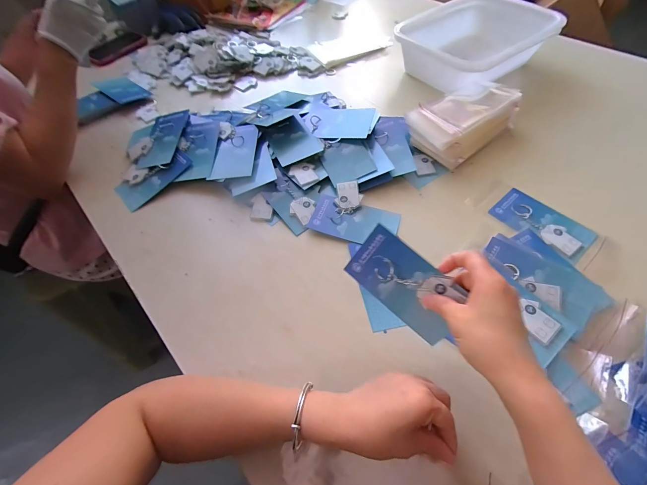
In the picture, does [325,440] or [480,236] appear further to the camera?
[480,236]

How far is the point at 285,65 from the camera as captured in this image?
763 millimetres

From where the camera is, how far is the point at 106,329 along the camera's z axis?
3.227 feet

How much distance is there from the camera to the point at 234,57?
760 millimetres

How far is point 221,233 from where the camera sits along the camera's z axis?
474 millimetres

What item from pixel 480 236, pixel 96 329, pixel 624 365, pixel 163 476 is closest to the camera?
pixel 624 365

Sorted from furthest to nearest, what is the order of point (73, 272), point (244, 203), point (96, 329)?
point (96, 329)
point (73, 272)
point (244, 203)

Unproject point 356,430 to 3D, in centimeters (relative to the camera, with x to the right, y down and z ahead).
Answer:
(2.8, 16.1, 25.0)

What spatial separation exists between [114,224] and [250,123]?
0.312 meters

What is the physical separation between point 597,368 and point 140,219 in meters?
0.655

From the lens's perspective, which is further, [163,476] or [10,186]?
[163,476]

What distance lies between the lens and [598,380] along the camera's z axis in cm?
30.9

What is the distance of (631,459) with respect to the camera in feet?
0.876

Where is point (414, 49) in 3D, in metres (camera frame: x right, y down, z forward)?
(0.199, -0.425, 0.642)

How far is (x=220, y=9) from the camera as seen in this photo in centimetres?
100.7

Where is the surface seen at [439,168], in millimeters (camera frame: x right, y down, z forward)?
(212, -135, 534)

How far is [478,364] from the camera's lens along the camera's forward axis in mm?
238

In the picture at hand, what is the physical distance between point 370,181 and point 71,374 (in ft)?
4.051

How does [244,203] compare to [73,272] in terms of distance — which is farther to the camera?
[73,272]

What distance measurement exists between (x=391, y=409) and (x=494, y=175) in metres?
0.449

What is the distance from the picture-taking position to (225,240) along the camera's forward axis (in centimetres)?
47.0

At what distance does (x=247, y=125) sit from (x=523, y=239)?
524 mm

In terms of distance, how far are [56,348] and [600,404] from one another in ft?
4.336
